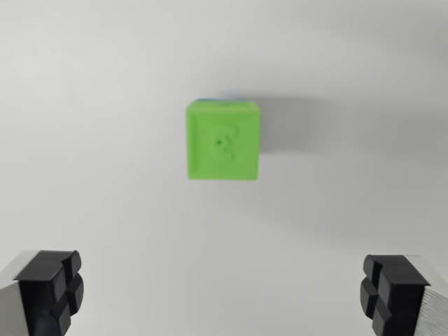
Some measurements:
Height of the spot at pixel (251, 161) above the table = 10.2 cm
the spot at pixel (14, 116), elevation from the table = 0.0 cm
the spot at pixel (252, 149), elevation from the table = 10.2 cm
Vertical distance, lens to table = 36.1 cm
